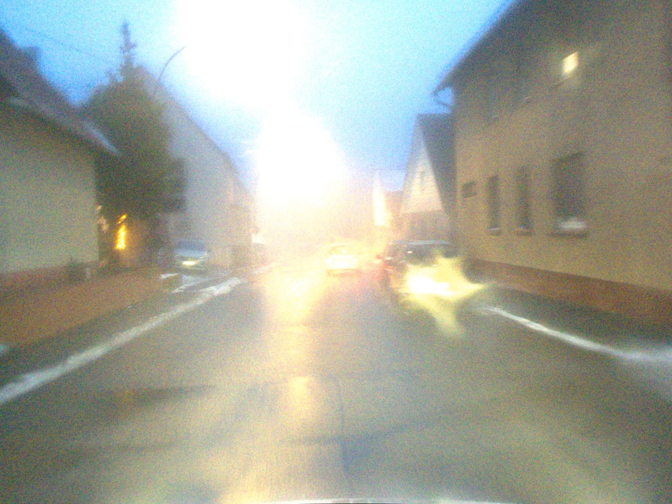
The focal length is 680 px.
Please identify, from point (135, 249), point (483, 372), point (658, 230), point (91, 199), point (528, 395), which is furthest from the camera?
point (135, 249)

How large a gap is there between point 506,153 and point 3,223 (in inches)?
493

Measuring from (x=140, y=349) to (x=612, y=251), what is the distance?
27.3 feet

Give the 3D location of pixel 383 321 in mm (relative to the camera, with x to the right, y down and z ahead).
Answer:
(956, 1313, 13534)

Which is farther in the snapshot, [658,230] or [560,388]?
[658,230]

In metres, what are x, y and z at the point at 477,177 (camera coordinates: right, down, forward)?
(4.47, -2.24, 21.27)

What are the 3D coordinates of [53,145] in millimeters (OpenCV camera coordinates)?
(-5831, -2101, 14147)

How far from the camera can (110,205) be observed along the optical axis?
65.5ft

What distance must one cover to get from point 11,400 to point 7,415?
1.84 ft

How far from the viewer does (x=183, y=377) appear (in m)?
8.30

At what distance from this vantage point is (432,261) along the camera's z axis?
15.8 m

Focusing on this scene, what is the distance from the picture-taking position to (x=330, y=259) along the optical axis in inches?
1231

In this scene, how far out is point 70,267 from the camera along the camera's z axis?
1509cm

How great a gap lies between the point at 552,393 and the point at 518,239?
11018 mm

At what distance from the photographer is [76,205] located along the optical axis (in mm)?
15815

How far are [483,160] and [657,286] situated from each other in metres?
10.3

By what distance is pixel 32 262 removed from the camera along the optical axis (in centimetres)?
1246

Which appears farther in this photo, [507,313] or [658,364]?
[507,313]

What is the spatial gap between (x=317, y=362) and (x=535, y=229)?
901 cm

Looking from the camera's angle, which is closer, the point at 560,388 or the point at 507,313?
the point at 560,388

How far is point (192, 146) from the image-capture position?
41.5m

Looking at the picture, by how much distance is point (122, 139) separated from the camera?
19.0m

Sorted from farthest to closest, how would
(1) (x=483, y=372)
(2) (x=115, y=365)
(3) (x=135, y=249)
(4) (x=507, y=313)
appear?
(3) (x=135, y=249) > (4) (x=507, y=313) > (2) (x=115, y=365) > (1) (x=483, y=372)
